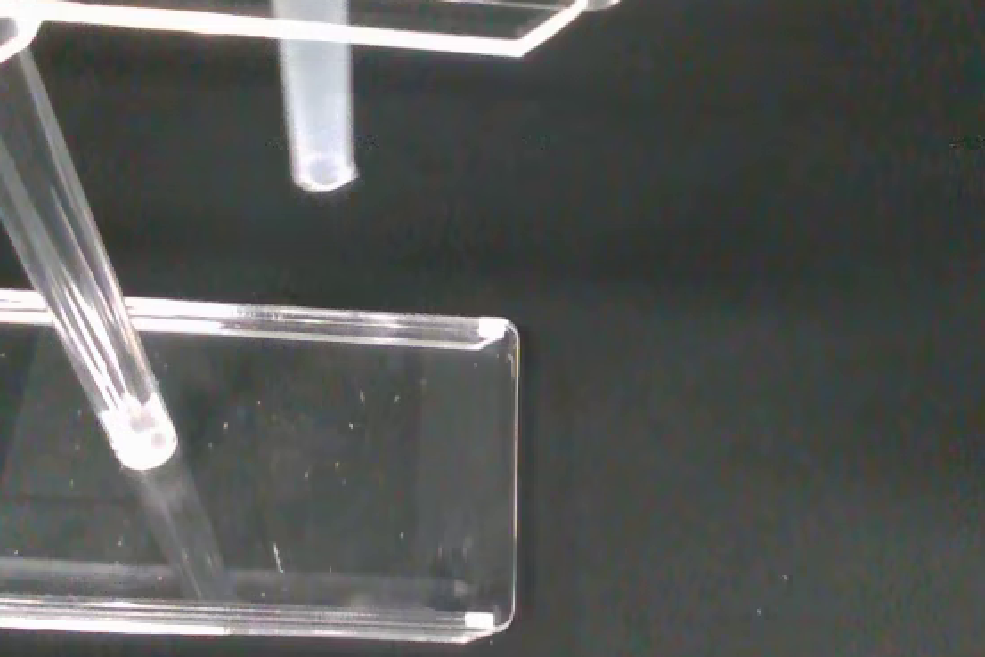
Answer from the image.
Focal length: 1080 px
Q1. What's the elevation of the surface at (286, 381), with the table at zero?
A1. Around 0.0 centimetres

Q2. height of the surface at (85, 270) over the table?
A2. Around 8.4 centimetres

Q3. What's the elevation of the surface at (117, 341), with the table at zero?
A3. Around 5.9 centimetres

